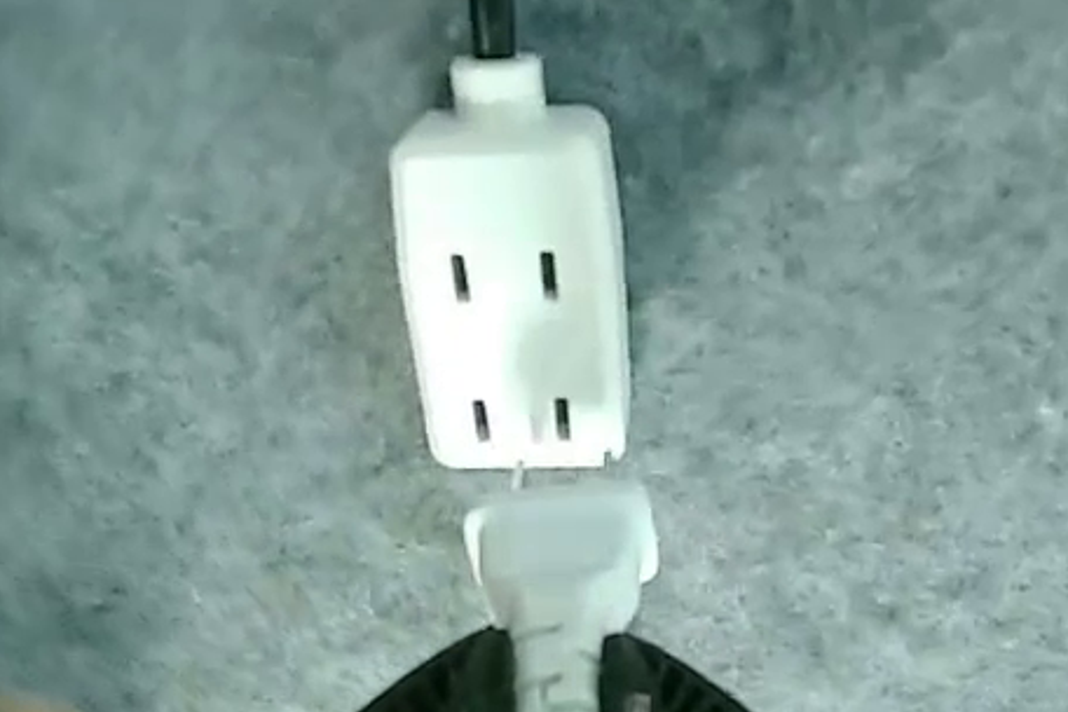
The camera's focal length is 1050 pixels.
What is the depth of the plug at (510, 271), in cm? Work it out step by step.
Real size: about 5.5 cm
Endpoints: (495, 61), (525, 468)
Size in pixels = sqrt((525 - 495)^2 + (468 - 61)^2) = 408 px
Distance from the camera = focal length * real size / size in pixels = 1050 * 5.5 / 408 = 14.2 cm
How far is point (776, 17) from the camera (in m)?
0.14
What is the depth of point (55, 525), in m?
0.19
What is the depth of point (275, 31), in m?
0.15
